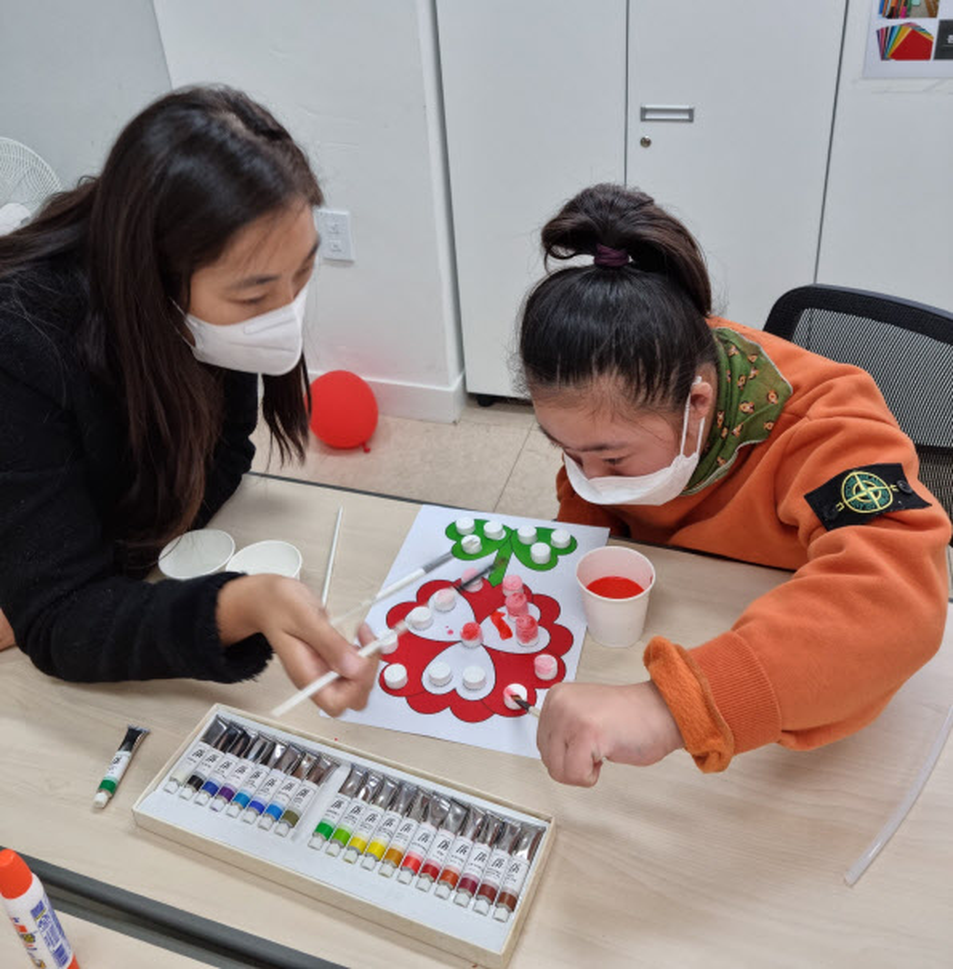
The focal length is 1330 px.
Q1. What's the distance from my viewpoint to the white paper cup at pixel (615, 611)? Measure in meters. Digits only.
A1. 1.036

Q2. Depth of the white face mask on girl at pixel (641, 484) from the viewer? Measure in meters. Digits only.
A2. 1.120

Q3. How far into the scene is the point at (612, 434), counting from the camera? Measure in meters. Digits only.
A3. 1.084

